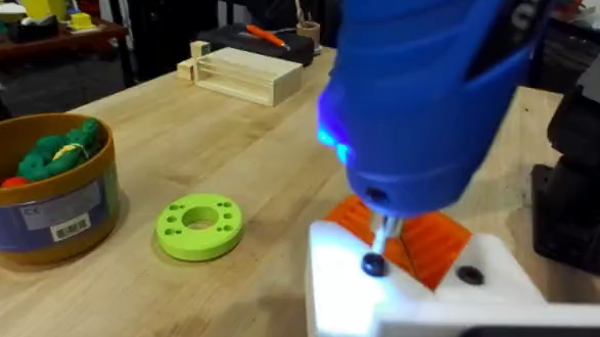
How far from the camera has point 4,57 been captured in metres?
1.178

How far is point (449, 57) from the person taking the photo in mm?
91

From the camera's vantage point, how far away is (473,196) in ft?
1.594

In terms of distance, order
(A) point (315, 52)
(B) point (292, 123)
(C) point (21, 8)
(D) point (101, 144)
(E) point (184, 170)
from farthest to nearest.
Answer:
(C) point (21, 8) > (A) point (315, 52) > (B) point (292, 123) > (E) point (184, 170) > (D) point (101, 144)

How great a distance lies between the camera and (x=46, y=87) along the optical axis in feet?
9.137

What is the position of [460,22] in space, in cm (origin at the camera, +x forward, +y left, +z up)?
(8.8, -3.8, 3.4)

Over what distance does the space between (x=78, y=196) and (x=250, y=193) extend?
7.55 inches

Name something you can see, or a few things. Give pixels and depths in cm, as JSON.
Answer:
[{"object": "bucket", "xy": [40, 187], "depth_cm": 29.2}]

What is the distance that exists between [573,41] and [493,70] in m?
1.639

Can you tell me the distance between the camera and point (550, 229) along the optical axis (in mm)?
427

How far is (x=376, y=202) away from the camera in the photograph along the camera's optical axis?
0.422ft

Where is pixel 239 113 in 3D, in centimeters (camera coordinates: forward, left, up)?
(64.7, 10.5, 9.5)

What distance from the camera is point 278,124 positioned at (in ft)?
2.042

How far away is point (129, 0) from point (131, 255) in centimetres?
223.6

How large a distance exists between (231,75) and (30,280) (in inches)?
19.20

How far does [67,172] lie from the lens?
0.305 metres

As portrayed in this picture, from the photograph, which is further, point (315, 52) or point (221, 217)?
point (315, 52)

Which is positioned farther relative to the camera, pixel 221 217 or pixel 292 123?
pixel 292 123
